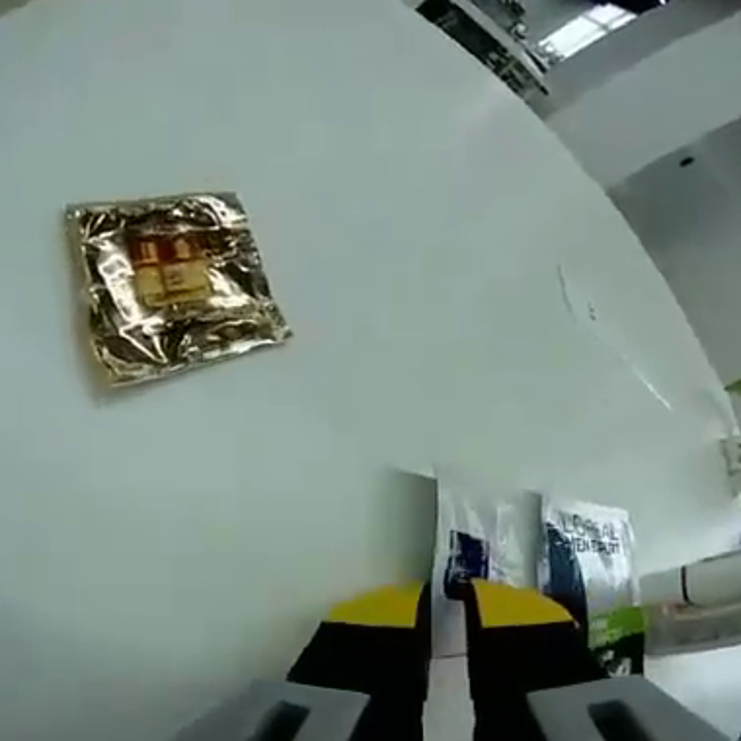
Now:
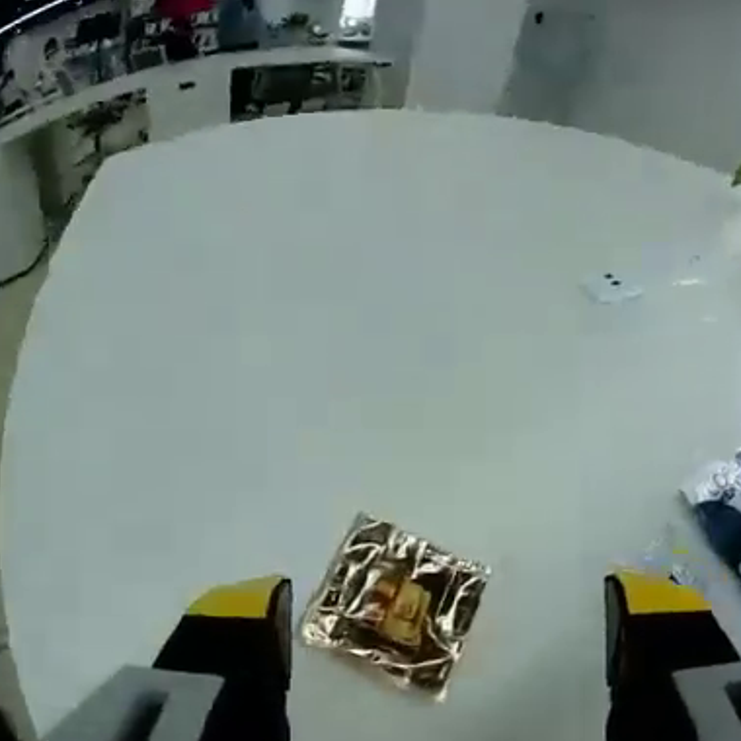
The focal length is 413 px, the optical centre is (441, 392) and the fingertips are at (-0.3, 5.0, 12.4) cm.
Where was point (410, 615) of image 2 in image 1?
[169, 282]
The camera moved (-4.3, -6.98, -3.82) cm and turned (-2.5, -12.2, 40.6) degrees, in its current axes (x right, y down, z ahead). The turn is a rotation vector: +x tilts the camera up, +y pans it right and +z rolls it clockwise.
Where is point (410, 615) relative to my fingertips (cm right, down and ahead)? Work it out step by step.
In image 1: (169, 282)
Lens distortion: too large to triangulate
Estimated depth ≈ 14.6 cm
Right of the camera ≈ -1.2 cm
Down from the camera ≈ 8.8 cm
Offset = (right, down, depth) − fingertips = (-1.2, 8.8, 14.6) − (-0.3, 5.0, 12.4) = (-0.9, 3.8, 2.2) cm
Between the fingers? no
